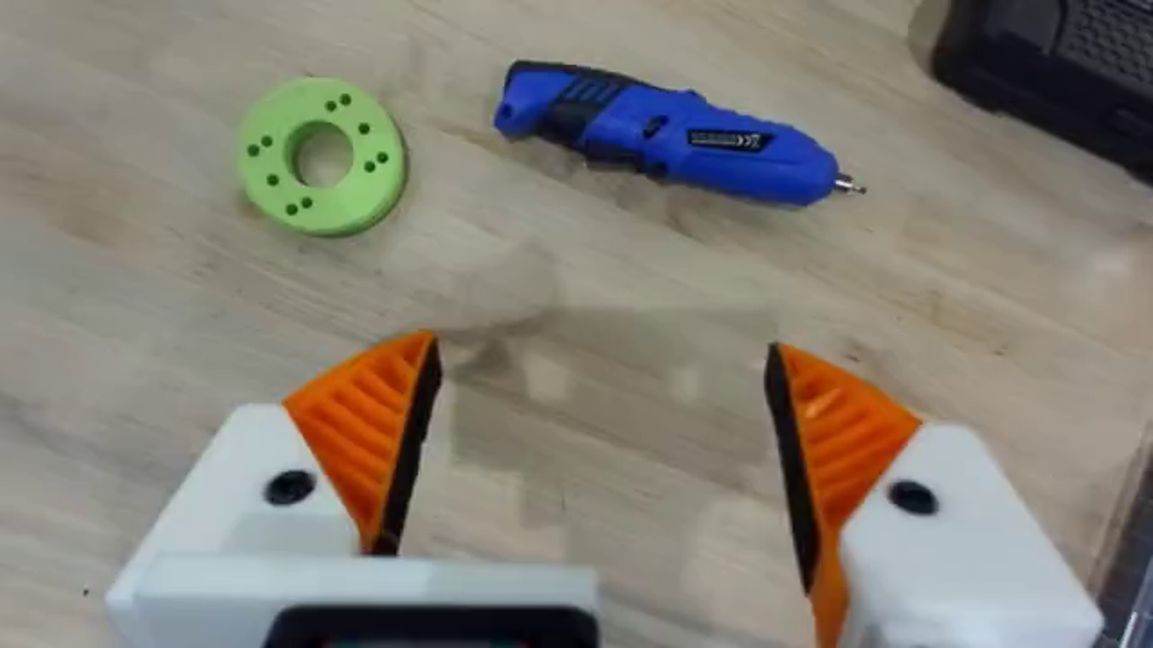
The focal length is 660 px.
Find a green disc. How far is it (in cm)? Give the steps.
Position in the image: (310, 105)
Endpoints: (238, 156), (404, 156)
Size in pixels = 404 − 238 = 166 px
Physical size ≈ 8.9 cm
Depth = focal length × physical size ÷ size in pixels = 660 × 8.9 ÷ 166 = 35.4 cm
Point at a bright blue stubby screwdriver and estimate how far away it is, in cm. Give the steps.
Position in the image: (638, 125)
Endpoints: (674, 181), (694, 92)
Size in pixels = √((694 − 674)² + (181 − 92)²) = 91 px
Physical size ≈ 5.3 cm
Depth = focal length × physical size ÷ size in pixels = 660 × 5.3 ÷ 91 = 38.4 cm
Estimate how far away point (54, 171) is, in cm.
36.7
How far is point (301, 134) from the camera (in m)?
0.372
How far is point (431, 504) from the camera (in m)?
0.388
